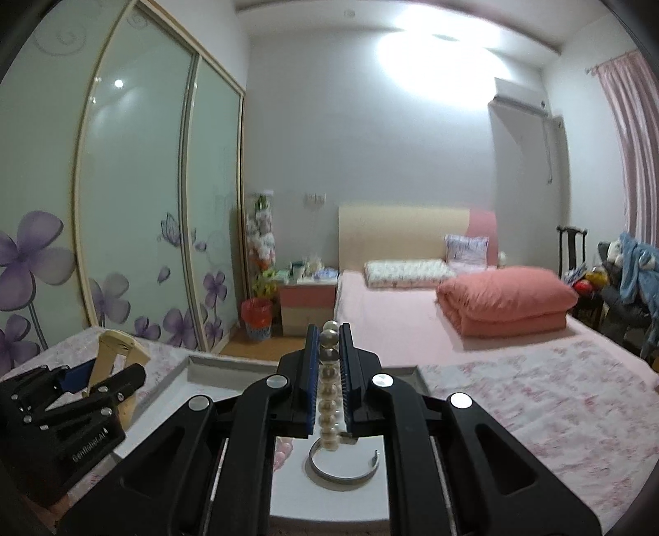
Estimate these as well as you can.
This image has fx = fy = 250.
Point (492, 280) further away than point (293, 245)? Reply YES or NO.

NO.

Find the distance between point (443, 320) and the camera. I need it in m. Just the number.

1.20

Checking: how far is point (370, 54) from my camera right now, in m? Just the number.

1.85

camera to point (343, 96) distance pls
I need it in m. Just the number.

1.97

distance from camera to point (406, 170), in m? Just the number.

2.05

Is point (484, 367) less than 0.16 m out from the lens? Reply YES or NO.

NO.

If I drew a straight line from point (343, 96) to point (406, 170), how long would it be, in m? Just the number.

0.92

